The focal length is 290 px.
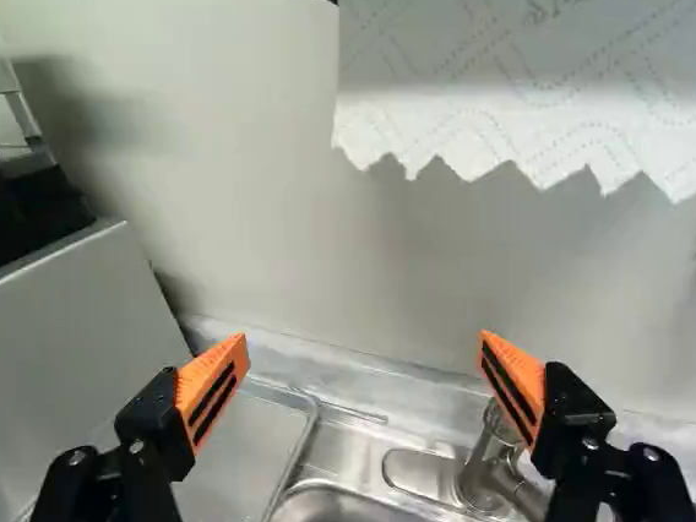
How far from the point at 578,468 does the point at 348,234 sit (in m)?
0.307

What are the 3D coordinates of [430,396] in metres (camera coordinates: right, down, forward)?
(0.126, 0.208, 0.435)

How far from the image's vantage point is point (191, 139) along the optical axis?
0.373 metres

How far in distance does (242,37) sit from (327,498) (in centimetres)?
55.7

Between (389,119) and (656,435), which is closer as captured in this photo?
(389,119)

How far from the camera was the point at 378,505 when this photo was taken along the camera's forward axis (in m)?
0.378

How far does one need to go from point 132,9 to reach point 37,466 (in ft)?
1.644

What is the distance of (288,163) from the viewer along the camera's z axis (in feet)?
1.139

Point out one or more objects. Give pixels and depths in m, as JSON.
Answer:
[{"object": "tray", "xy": [233, 468], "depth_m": 0.419}]

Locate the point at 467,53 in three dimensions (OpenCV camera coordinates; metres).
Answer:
(0.041, -0.071, 0.100)

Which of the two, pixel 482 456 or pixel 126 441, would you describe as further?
pixel 482 456

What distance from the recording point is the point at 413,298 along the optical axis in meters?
0.386

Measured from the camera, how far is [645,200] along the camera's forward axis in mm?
251

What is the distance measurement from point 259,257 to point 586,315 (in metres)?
0.425

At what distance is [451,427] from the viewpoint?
17.48 inches

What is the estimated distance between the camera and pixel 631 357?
0.327m

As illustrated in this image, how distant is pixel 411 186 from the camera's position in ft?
1.028
